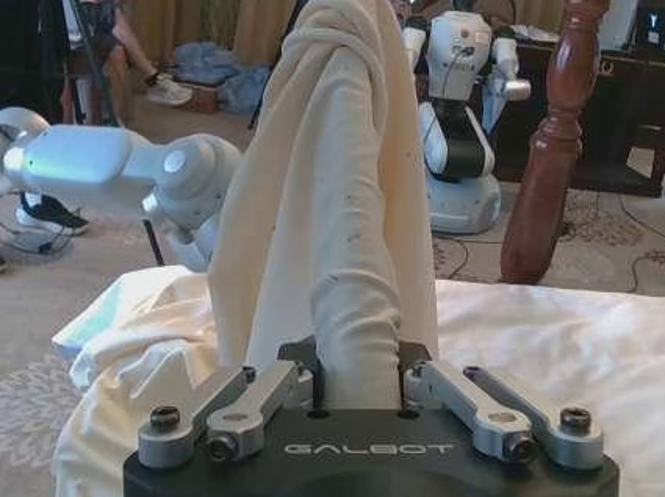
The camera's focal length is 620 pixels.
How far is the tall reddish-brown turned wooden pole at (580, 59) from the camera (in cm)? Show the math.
True span ≈ 7.2 cm
Opposite edges: (554, 53), (596, 63)
Span in pixels = √((596 − 554)² + (63 − 53)²) = 43 px
Distance = focal length × true span / span in pixels = 620 × 7.2 / 43 = 103.8 cm
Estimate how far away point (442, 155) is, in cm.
262.7
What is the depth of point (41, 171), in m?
0.62
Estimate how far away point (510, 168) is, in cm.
354.5
